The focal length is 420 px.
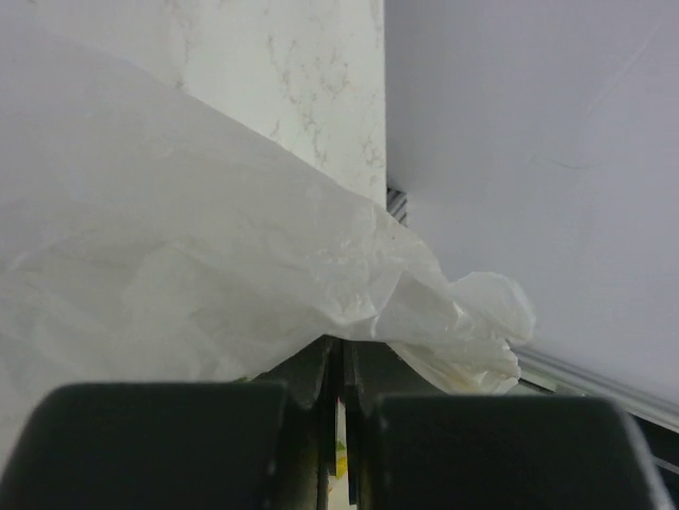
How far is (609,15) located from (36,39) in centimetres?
50.7

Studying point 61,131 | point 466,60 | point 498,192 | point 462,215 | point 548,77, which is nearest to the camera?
point 61,131

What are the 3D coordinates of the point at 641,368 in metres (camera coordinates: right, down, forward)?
(0.500, 0.189, 0.675)

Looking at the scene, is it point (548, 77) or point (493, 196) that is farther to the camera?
point (493, 196)

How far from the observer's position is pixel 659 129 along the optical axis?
0.47m

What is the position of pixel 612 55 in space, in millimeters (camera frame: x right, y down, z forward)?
(299, -218, 447)

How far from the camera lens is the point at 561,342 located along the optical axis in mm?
733

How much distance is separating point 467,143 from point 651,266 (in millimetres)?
305

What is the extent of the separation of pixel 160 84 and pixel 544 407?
0.975 ft

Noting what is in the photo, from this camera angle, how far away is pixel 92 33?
0.23 m

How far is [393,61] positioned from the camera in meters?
0.58

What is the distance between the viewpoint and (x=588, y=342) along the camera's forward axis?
700 mm

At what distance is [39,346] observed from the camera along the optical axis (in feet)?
0.66

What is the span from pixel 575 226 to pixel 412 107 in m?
0.29

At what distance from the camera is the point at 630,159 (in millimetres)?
498

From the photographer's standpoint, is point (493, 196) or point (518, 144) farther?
point (493, 196)

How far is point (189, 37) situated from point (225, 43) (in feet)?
0.10

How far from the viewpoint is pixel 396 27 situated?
549 mm

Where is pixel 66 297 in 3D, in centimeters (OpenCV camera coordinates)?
(-13.3, 2.1, 20.4)

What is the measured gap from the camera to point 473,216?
67.5cm

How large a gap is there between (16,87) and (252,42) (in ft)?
0.57

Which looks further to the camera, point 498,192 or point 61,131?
point 498,192

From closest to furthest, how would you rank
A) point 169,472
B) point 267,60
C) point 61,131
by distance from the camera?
point 169,472, point 61,131, point 267,60
